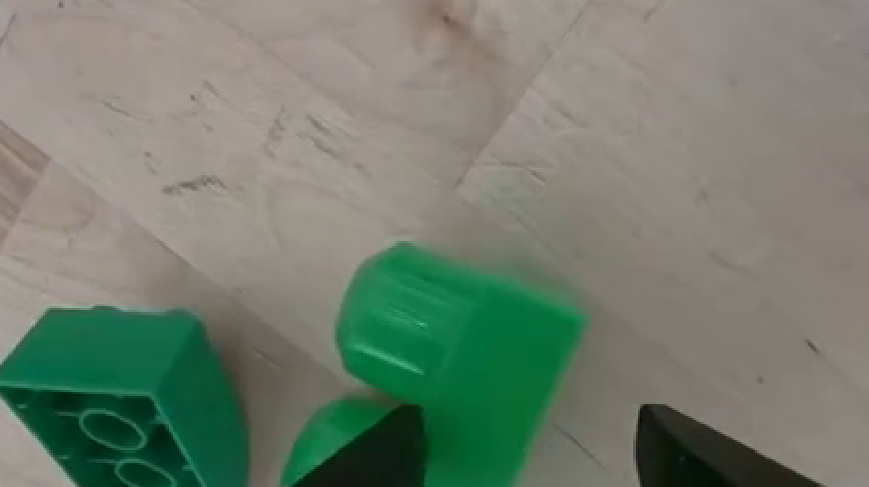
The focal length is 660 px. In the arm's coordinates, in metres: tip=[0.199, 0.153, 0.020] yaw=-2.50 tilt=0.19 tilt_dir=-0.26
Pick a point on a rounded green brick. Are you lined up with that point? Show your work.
Rounded green brick: at (451, 406)
Spot straight below the gripper: (528, 423)
Offset right in the picture ≈ -0.013 m
Offset up in the picture ≈ 0.004 m
Picture right, in the arm's axes = (cos(yaw), sin(yaw)) = (cos(-2.50), sin(-2.50)) = (-0.801, -0.598)
Picture up, in the arm's axes = (-sin(yaw), cos(yaw)) = (0.598, -0.801)
Move = offset right × picture right + offset up × picture up = -0.013 × (-0.801, -0.598) + 0.004 × (0.598, -0.801) = (0.013, 0.005) m
Target = tip + move = (0.199, 0.153) + (0.013, 0.005) = (0.212, 0.158) m
Distance to move = √(0.013² + 0.005²) = 0.014 m
Lined up (within 0.02 m)? 0.014 < 0.02, so yes
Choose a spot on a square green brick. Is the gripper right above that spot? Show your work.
Square green brick: at (126, 406)
Spot straight below the gripper: (528, 423)
Offset right in the picture ≈ -0.075 m
Offset up in the picture ≈ 0.000 m
Picture right, in the arm's axes = (cos(yaw), sin(yaw)) = (cos(-2.50), sin(-2.50)) = (-0.801, -0.598)
Picture up, in the arm's axes = (-sin(yaw), cos(yaw)) = (0.598, -0.801)
Move = offset right × picture right + offset up × picture up = -0.075 × (-0.801, -0.598) + 0.000 × (0.598, -0.801) = (0.060, 0.045) m
Target = tip + move = (0.199, 0.153) + (0.060, 0.045) = (0.259, 0.198) m
Distance to move = √(0.060² + 0.045²) = 0.075 m
Lined up (within 0.02 m)? 0.075 ≥ 0.02, so no
